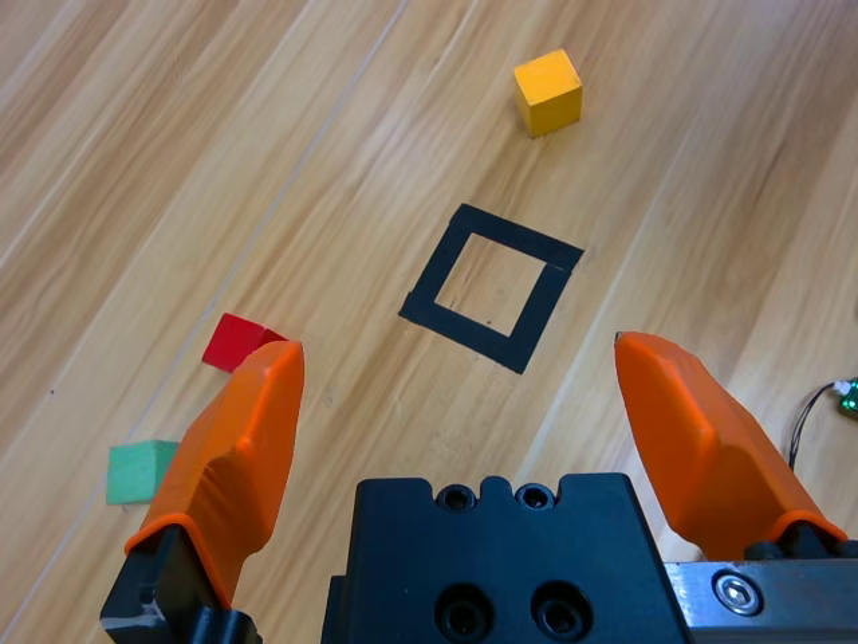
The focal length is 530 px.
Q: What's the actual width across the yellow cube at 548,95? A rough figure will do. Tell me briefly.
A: Maybe 47 mm.
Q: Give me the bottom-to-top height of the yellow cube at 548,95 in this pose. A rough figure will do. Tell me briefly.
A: It stands 39 mm high.
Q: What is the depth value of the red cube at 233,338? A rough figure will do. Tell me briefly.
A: It's roughly 383 mm from the lens.
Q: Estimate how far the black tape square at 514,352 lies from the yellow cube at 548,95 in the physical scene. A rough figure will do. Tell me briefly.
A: Approximately 187 mm.
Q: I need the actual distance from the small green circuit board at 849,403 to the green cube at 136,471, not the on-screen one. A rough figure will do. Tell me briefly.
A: Approximately 458 mm.
